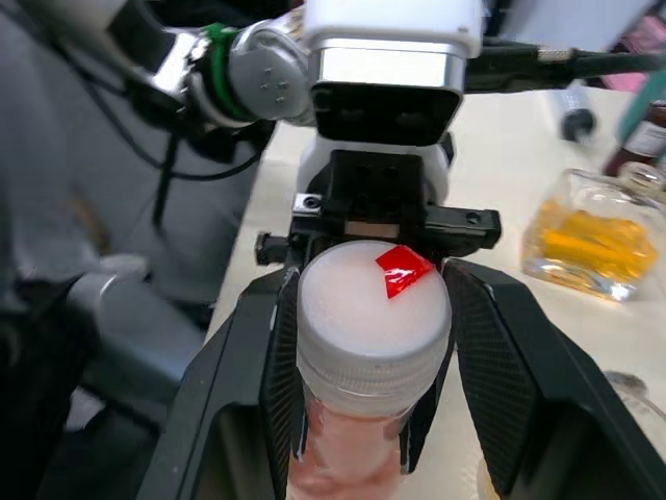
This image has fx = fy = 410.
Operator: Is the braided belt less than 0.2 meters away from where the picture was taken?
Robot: I can't spot any braided belt.
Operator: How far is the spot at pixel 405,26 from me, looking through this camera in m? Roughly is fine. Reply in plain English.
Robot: In camera coordinates, the spot at pixel 405,26 has a depth of 0.09 meters.
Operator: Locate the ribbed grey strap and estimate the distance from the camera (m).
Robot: I can't answer that: there isn't a ribbed grey strap in the photo.
